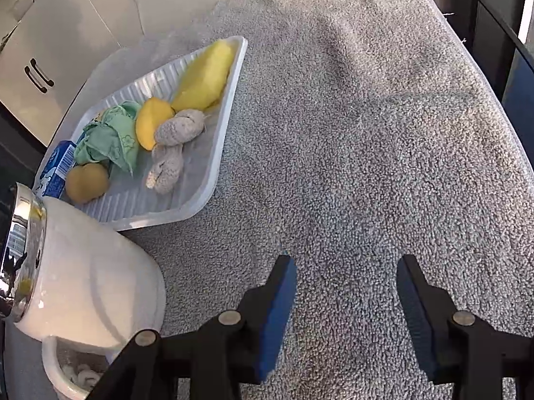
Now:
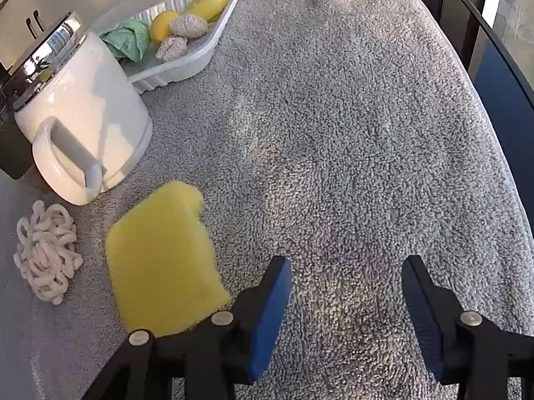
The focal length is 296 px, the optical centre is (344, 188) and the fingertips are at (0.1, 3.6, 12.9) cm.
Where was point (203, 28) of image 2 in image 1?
[198, 128]
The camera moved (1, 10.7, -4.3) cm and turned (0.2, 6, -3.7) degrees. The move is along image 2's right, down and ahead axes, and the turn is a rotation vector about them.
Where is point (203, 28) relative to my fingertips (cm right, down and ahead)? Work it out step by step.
Match in image 1: (198, 128)
Lens distortion: too large to triangulate
Depth by eye ≈ 24.0 cm
Right of the camera ≈ -14.2 cm
Down from the camera ≈ -16.1 cm
From the fingertips = (right, down, depth) - fingertips = (-14.2, -16.1, 24.0) - (0.1, 3.6, 12.9) = (-14.3, -19.7, 11.1) cm
Between the fingers? no
